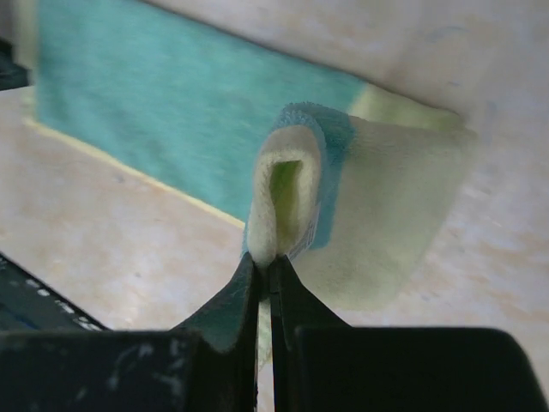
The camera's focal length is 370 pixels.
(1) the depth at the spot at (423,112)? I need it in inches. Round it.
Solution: 8 inches
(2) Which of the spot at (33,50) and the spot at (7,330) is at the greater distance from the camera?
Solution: the spot at (7,330)
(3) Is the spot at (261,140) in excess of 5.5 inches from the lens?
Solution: yes
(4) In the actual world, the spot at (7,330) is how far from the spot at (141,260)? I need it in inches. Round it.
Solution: 9 inches
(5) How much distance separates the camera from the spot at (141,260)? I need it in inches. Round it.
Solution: 13 inches
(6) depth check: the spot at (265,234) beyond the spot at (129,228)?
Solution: no
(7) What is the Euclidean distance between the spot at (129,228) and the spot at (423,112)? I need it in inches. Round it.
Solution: 10 inches
